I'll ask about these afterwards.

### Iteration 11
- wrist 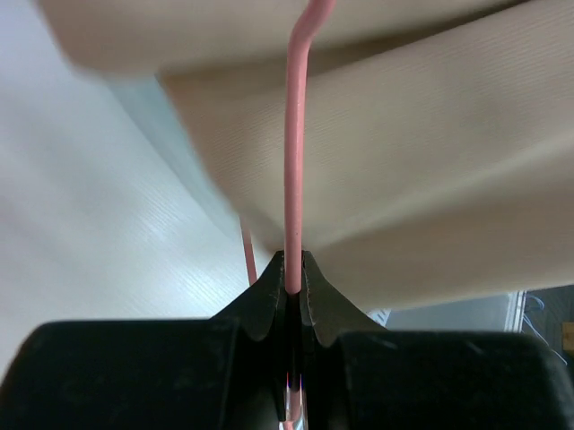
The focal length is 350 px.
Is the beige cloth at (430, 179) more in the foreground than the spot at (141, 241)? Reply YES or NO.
YES

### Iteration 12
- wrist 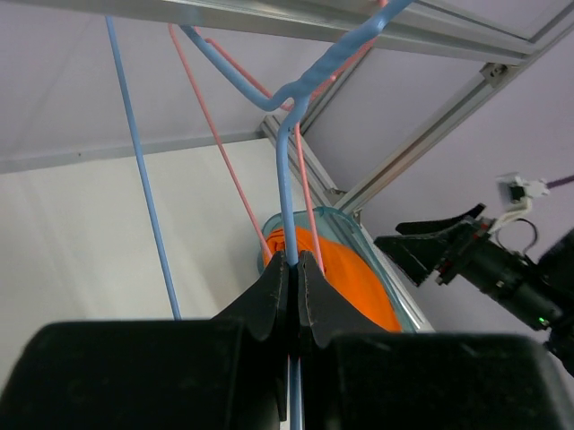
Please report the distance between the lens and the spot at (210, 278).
~60.1 cm
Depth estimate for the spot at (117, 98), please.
~56.4 cm
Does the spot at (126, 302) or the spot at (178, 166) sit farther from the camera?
the spot at (178, 166)
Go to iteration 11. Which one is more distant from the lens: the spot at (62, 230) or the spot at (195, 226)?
the spot at (195, 226)
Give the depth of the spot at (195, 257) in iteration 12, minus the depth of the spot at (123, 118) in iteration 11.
21.3 cm
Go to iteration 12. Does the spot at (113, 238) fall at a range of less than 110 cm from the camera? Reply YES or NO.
YES
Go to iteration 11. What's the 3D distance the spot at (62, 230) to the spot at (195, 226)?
~13.8 cm
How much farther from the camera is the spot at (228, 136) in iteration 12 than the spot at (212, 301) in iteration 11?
40.7 cm
